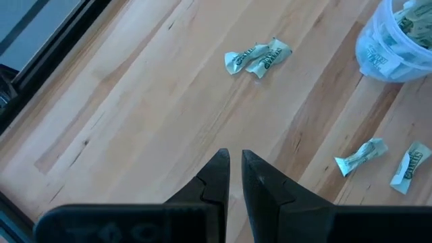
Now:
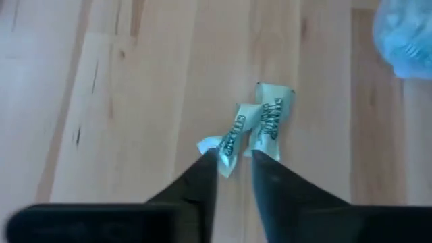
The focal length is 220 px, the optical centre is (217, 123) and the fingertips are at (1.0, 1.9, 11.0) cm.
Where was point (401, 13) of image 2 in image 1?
[372, 30]
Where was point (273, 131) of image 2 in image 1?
[267, 63]
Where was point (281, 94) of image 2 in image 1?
[283, 47]
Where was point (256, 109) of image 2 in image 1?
[264, 46]
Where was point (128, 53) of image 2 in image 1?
out of view
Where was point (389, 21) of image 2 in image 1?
[366, 33]
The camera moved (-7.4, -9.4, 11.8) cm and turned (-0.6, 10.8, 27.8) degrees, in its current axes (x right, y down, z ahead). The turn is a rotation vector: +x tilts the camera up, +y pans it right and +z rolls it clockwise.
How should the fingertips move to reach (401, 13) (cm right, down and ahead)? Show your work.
In image 1: (372, 30)
Lens distortion: small
With the camera's turn undone = (372, 30) rotated by (0.6, -10.8, -27.8) degrees = (264, -12)
Parallax in x = 264 - 401 = -137 px
Pixels from centre = 264 - 217 = 47 px
Depth = (focal length * move right - pixels from centre * move ahead) / parallax = (220 * (-7.4) - 47 * 11.8) / (-137) = (-1628 - 554.6) / (-137) = -2182.6 / (-137) = 15.9 cm
Right of the camera ~ 13.5 cm
Down from the camera ~ -8.1 cm
From the fingertips = (right, down, depth) - fingertips = (13.5, -8.1, 15.9) - (1.0, 1.9, 11.0) = (12.5, -10.0, 4.9) cm
Is that point where the fingertips would close? no
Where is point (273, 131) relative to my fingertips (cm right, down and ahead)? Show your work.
In image 1: (267, 63)
Lens distortion: small
With the camera's turn undone = (267, 63) rotated by (0.6, -10.8, -27.8) degrees = (193, 55)
Parallax in x = 193 - 273 = -80 px
Pixels from centre = 193 - 217 = -24 px
Depth = (focal length * move right - pixels from centre * move ahead) / parallax = (220 * (-7.4) - (-24) * 11.8) / (-80) = (-1628 - (-283.2)) / (-80) = -1344.8 / (-80) = 16.8 cm
Right of the camera = (x - centre x) * depth / focal length = (273 - 217) * 16.8 / 220 = 4.3 cm
Down from the camera = (y - centre y) * depth / focal length = (131 - 123) * 16.8 / 220 = 0.6 cm
From the fingertips = (right, down, depth) - fingertips = (4.3, 0.6, 16.8) - (1.0, 1.9, 11.0) = (3.3, -1.3, 5.8) cm
Is that point where the fingertips would close? no
